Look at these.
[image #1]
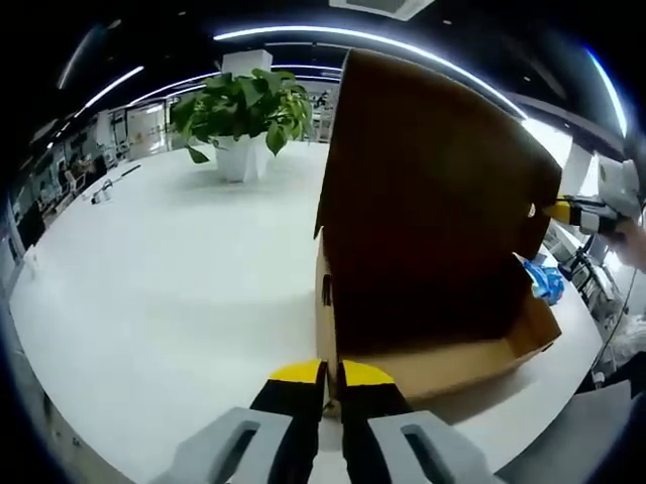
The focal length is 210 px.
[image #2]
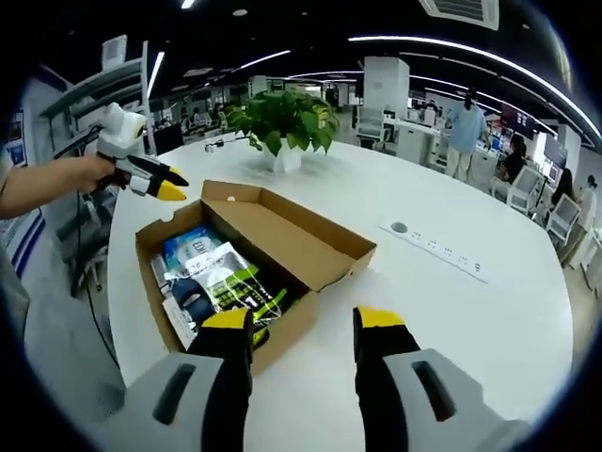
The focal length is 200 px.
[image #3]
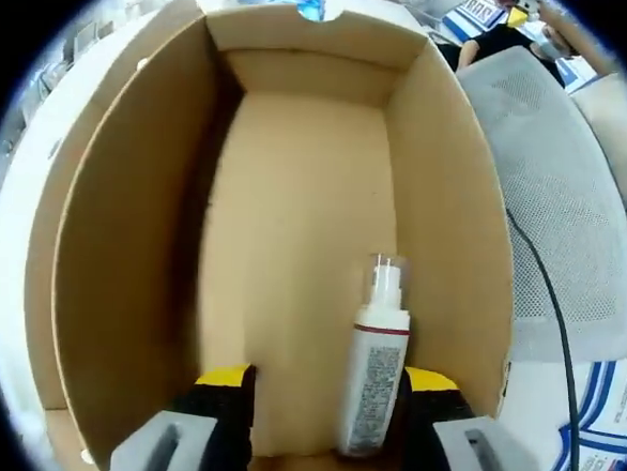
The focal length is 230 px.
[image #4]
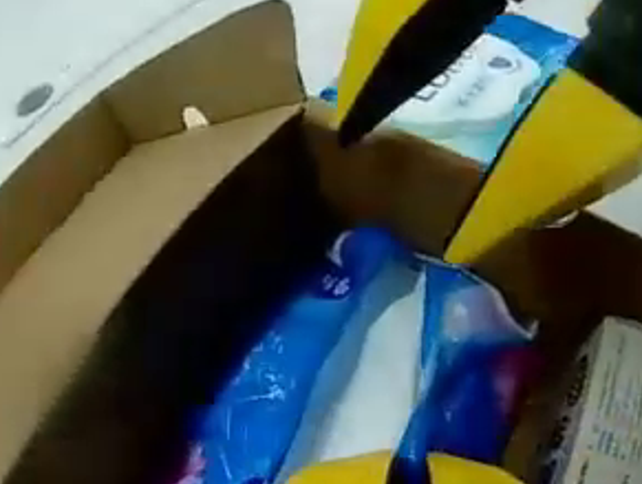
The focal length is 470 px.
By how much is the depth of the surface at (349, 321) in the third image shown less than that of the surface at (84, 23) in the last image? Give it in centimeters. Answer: 27.3
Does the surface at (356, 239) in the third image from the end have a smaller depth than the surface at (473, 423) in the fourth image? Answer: nope
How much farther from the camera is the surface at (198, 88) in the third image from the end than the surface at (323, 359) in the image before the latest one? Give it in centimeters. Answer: 463.6
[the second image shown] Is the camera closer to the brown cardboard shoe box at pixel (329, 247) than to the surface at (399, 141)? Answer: yep
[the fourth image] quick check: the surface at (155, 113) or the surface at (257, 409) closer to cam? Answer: surface at (257, 409)
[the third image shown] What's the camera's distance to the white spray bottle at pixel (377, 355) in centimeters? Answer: 9.8
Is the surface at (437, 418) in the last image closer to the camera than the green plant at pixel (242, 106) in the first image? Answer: yep
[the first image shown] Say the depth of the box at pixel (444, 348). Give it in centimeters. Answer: 20.0
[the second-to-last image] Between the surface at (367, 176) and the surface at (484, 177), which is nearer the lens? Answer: surface at (484, 177)
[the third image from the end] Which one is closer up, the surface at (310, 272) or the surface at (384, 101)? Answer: surface at (310, 272)
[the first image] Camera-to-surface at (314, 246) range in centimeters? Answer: 32.6
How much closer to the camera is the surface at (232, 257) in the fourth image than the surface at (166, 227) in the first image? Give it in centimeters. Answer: 17.2
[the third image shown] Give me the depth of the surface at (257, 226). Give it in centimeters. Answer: 13.7
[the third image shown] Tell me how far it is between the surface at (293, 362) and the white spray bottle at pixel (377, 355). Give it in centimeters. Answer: 5.1
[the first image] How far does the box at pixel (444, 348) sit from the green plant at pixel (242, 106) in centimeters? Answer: 51.9
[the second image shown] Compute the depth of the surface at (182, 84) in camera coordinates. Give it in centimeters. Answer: 435.4
